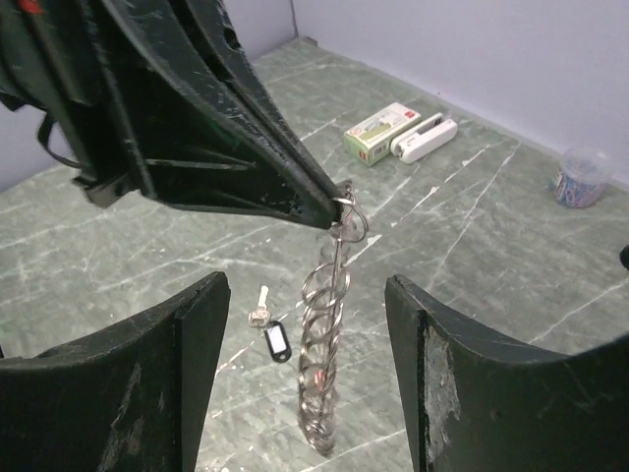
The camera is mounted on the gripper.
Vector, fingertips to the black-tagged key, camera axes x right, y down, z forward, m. [-0.046, 0.096, 0.272]
